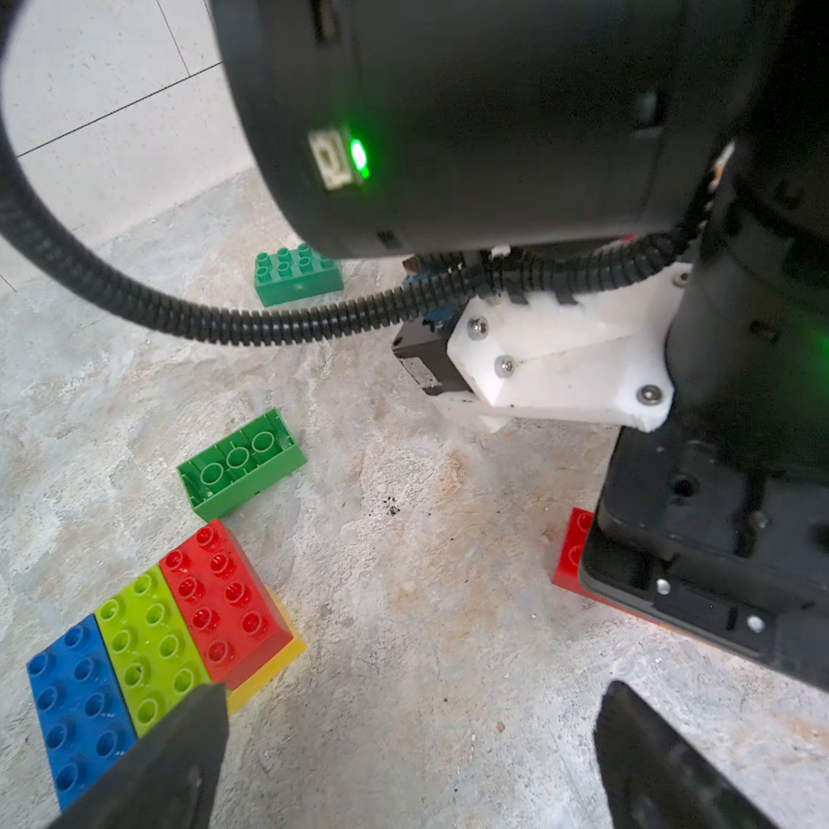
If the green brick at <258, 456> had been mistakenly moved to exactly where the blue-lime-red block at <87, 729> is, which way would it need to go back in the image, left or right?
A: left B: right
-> B
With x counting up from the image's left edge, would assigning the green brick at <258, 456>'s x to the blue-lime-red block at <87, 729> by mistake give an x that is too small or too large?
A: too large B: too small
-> A
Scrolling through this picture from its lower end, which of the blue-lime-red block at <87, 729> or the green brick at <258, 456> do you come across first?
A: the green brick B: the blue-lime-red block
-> B
